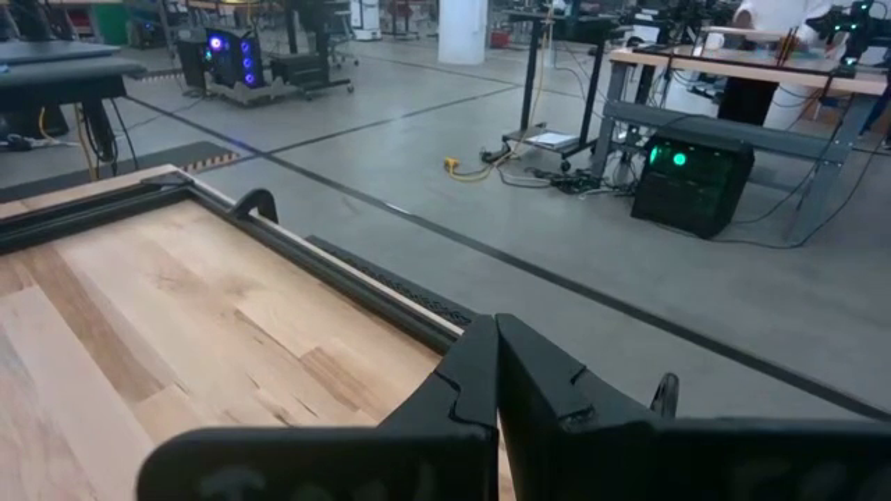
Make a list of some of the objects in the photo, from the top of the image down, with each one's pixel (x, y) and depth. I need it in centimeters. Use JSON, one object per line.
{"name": "white column", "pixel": [461, 22], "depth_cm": 545.8}
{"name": "black rolling cart", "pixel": [596, 29], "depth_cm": 279.2}
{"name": "black computer tower", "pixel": [233, 56], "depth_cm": 420.1}
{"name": "wooden workbench", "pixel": [810, 73], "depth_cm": 207.1}
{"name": "black rolling cart", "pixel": [309, 73], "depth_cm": 463.6}
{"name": "black computer tower", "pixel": [691, 183], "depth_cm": 241.8}
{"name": "wooden workbench", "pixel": [119, 340], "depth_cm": 44.8}

